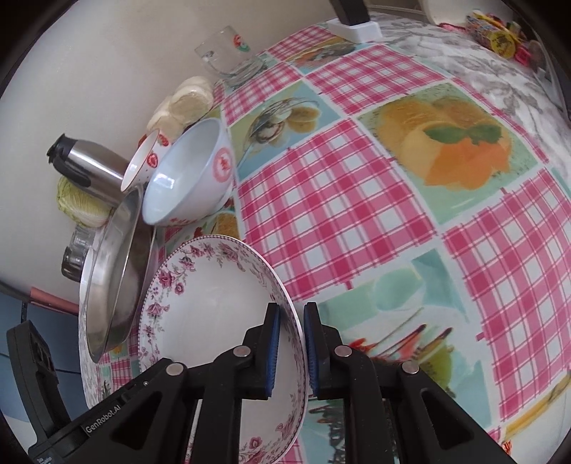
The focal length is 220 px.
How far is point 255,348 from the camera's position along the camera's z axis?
83 mm

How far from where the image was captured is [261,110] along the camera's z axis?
230 millimetres

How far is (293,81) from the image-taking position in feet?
0.73

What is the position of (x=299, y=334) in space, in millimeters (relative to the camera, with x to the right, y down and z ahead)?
(5, 39, 99)

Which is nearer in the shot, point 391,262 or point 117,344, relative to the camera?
point 391,262

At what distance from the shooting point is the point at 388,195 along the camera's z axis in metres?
0.12

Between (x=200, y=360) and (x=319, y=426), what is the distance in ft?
0.35

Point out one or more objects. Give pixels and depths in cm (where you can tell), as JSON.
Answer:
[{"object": "glass mug", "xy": [228, 57]}, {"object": "steel plate", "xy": [114, 275], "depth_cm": 26.1}, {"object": "tablecloth", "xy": [357, 196], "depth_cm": 13.6}, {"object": "small red-patterned bowl", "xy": [143, 161]}, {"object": "floral plate", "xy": [214, 303], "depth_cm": 16.1}, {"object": "red emblem", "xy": [223, 165], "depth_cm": 15.3}]

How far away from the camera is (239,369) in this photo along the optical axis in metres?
0.07

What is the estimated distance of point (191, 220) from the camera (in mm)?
167

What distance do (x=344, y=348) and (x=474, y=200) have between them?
11.6cm

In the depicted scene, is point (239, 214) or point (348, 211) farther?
point (239, 214)

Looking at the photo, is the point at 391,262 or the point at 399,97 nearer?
the point at 391,262

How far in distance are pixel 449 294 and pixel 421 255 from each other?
2.8 cm

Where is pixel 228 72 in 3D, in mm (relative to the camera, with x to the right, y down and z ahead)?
(-108, -318, 282)

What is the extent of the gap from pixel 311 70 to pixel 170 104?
256 millimetres

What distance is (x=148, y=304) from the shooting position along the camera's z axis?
0.17 m

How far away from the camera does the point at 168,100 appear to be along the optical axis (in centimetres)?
31.7
